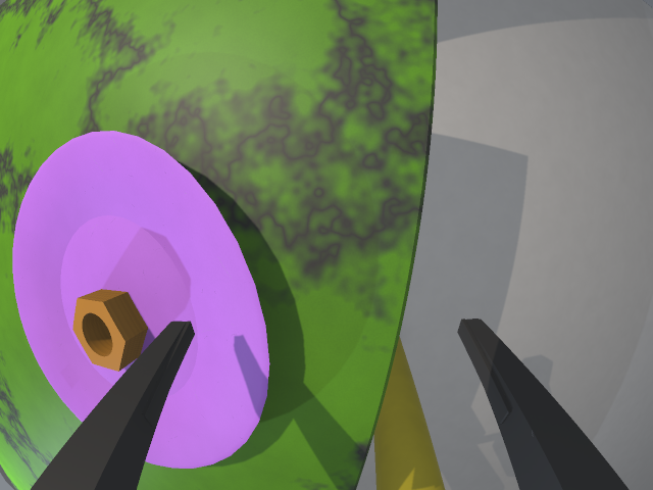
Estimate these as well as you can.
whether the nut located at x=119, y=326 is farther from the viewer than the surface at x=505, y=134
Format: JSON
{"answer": false}

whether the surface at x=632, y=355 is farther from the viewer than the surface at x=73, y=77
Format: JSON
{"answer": true}

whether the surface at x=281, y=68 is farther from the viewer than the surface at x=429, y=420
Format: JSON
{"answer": false}

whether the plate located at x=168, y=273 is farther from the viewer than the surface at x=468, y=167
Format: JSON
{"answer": false}

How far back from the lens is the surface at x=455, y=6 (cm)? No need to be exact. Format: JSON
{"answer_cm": 69}

